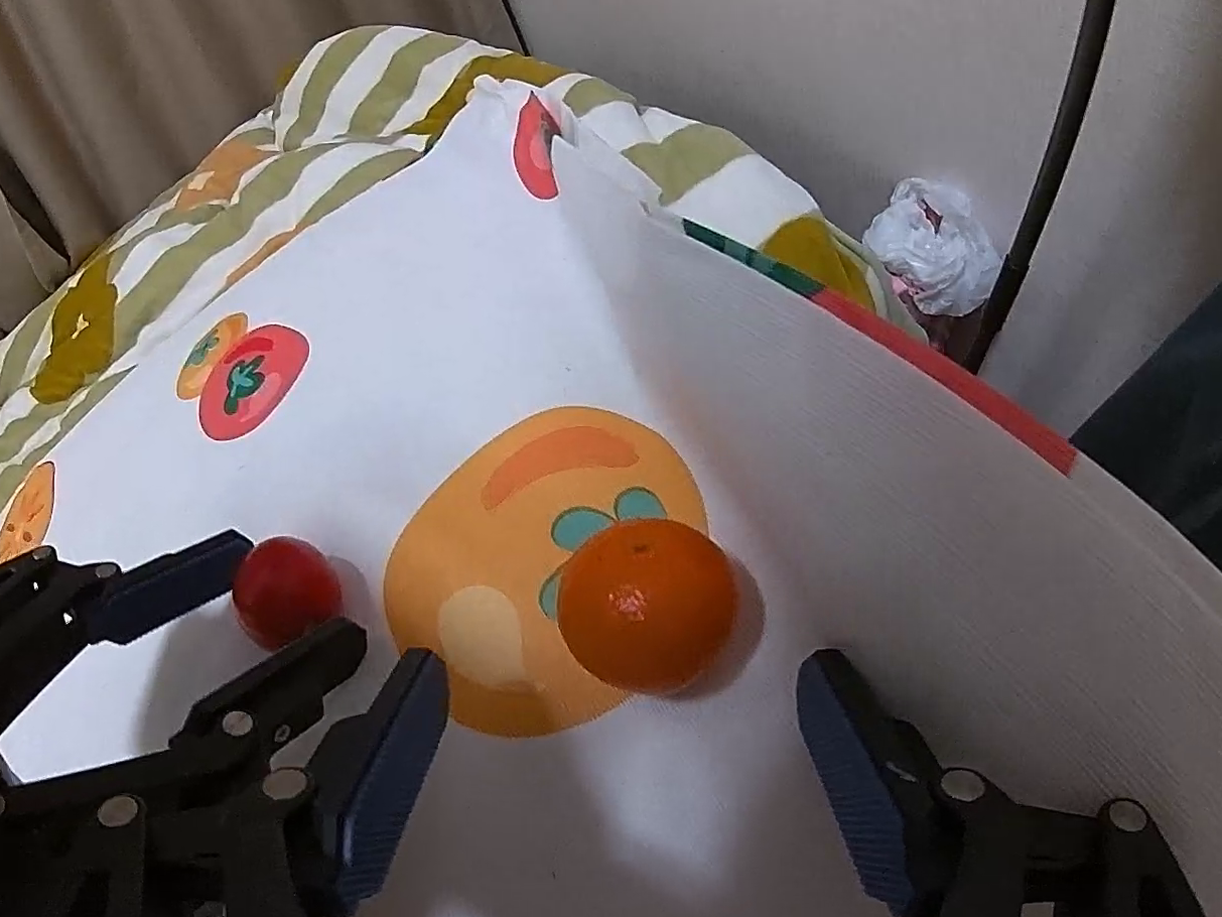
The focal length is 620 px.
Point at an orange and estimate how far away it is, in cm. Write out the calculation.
Location: (648, 604)
Edge pixels: (556, 606), (739, 606)
Size in the image = 739 - 556 = 183 px
Physical size: about 3.8 cm
Distance from the camera = focal length * physical size / size in the image = 620 * 3.8 / 183 = 12.9 cm
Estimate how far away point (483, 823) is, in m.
0.130
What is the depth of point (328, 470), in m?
0.190
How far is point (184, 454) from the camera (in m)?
0.214
